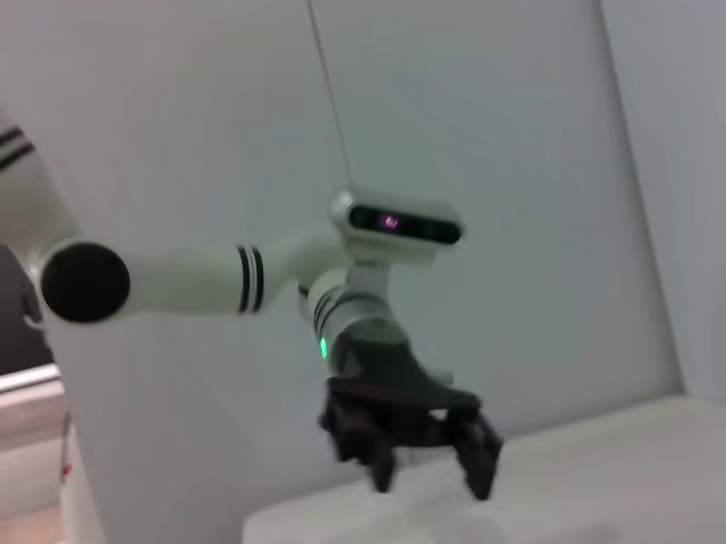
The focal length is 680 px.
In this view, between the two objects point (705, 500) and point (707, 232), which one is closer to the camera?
point (705, 500)

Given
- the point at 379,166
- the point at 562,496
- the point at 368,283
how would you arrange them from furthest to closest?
the point at 379,166 → the point at 562,496 → the point at 368,283

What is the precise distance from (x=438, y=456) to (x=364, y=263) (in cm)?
43.0

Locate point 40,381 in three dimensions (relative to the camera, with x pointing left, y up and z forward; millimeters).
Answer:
(1818, -596, 3815)

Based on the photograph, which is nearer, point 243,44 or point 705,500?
point 705,500

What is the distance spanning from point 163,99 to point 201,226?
158mm

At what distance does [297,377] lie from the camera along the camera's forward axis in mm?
872

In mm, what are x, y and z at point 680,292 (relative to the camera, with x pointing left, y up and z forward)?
(-412, -26, 923)

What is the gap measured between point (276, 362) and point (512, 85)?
1.569 feet

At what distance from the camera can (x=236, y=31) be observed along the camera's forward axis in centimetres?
84.7

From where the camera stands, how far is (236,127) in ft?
2.793

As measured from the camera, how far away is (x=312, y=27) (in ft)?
2.836

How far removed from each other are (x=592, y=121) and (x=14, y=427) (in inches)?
141.03

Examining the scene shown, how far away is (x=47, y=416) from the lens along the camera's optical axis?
3.685 m

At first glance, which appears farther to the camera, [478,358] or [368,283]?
[478,358]

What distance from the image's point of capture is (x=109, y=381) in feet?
2.726

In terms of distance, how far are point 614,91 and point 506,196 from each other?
210 mm

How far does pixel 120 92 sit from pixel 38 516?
232.9 centimetres

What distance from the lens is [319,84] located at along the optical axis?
869mm

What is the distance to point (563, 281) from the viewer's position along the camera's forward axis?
0.944 metres

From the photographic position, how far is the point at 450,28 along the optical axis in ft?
2.947

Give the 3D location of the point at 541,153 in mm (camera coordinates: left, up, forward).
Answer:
(-231, 162, 932)

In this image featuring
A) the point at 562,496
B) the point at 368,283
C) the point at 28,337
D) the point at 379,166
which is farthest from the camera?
the point at 28,337
